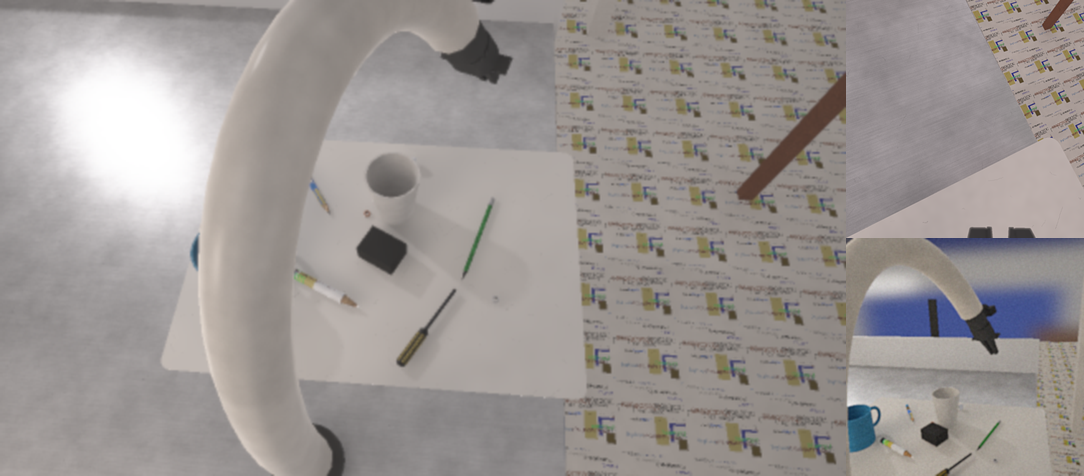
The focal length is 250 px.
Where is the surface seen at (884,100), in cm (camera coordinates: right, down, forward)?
(-9.3, -2.1, 29.8)

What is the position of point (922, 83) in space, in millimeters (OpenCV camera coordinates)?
(-51, -43, 310)

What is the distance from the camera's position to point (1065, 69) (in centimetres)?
144.7

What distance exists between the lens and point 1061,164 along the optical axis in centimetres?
31.0

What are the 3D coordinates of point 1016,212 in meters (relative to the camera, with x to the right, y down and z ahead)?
(0.059, 0.107, 0.287)

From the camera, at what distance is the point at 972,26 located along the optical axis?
1.118 feet

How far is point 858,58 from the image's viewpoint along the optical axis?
306mm

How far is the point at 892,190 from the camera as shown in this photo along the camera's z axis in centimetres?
27.5

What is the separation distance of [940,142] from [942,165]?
0.03 metres

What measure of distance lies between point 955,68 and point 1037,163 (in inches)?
6.14

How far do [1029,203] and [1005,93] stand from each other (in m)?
0.14

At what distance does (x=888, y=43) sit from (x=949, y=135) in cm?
13.6

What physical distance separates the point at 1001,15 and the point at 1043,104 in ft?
1.89

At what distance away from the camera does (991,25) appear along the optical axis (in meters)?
1.44

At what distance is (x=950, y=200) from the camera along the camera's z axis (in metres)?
0.28

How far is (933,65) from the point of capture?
31.8cm

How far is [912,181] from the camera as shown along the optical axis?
280 mm

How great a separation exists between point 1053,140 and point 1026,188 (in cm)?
7.0
